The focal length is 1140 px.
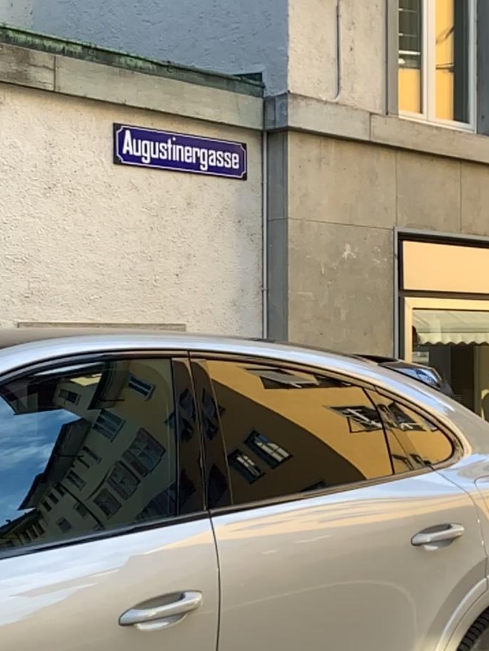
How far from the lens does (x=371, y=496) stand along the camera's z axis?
129 inches

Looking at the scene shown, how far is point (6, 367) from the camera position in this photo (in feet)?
8.91

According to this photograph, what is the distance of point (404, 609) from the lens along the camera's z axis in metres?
3.25

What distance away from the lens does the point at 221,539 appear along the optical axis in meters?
2.82

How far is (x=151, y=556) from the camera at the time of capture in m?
2.67

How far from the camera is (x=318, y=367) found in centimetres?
341

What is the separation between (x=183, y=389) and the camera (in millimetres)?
3020

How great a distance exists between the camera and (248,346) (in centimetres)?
320

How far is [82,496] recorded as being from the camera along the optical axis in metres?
3.10
